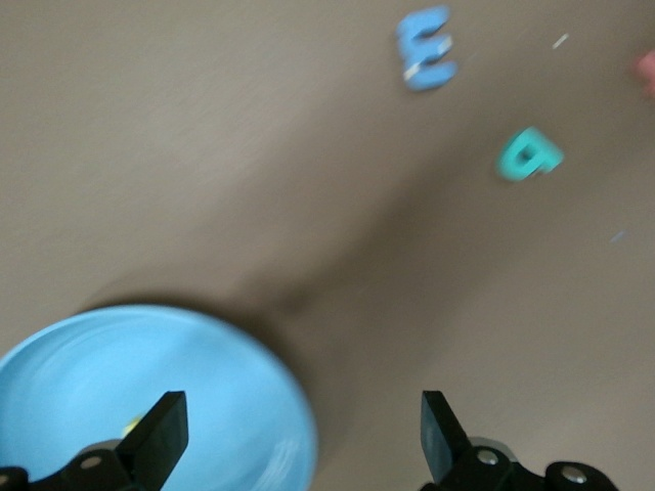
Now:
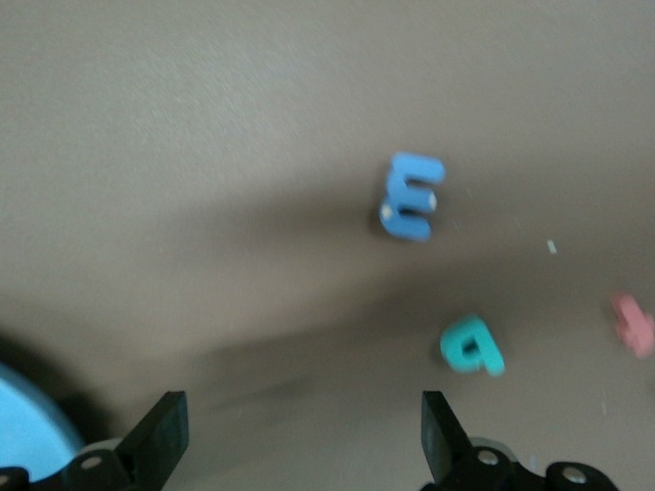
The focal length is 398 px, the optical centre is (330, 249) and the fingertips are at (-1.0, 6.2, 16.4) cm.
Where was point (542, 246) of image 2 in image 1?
[559, 41]
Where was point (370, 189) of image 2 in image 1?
[386, 64]
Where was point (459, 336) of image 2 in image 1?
[515, 150]
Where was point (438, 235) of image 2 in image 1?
[462, 71]
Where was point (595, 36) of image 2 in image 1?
out of view
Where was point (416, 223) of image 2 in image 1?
[439, 67]
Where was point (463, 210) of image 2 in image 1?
[473, 39]
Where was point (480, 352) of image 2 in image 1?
[539, 155]
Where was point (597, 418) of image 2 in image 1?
out of view
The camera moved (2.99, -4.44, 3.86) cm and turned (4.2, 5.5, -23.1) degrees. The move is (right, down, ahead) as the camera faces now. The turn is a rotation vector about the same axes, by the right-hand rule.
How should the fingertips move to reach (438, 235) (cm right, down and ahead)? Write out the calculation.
In image 1: (462, 71)
Lens distortion: small
Corrected for the turn = (462, 71) rotated by (-4.2, -5.5, 23.1) degrees = (469, 164)
Disparity in y = 164 - 235 = -71 px
Pixels from centre = 164 - 249 = -85 px
Depth = (focal length × move down - pixels from centre × move ahead) / disparity = (398 × (-4.44) - (-85) × 3.86) / (-71) = (-1767.12 - (-328.1)) / (-71) = -1439.02 / (-71) = 20.3 cm
Right of the camera = (x - centre x) × depth / focal length = (438 - 330) × 20.3 / 398 = 5.5 cm
Down from the camera = (y - centre y) × depth / focal length = (235 - 249) × 20.3 / 398 = -0.7 cm
Offset = (right, down, depth) - fingertips = (5.5, -0.7, 20.3) - (-1.0, 6.2, 16.4) = (6.5, -6.9, 3.9) cm
Between the fingers? no
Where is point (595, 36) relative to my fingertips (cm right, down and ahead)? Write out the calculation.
In image 1: out of view, so can't triangulate
Depth ≈ 18.0 cm
Right of the camera ≈ 12.1 cm
Down from the camera ≈ -9.8 cm
Offset = (right, down, depth) - fingertips = (12.1, -9.8, 18.0) - (-1.0, 6.2, 16.4) = (13.1, -16.0, 1.6) cm
Between the fingers? no
